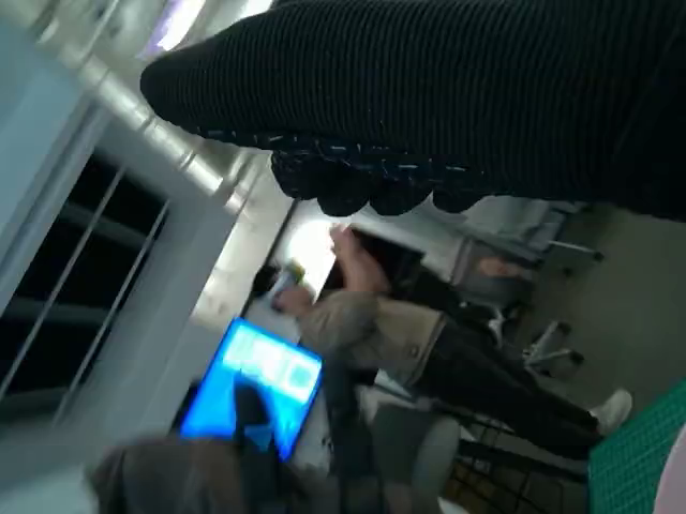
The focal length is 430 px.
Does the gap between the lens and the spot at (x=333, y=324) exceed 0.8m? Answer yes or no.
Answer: yes
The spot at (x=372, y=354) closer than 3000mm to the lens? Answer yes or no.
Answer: yes
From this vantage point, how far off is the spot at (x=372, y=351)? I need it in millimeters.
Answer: 1365
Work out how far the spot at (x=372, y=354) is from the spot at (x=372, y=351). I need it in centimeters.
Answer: 1.2
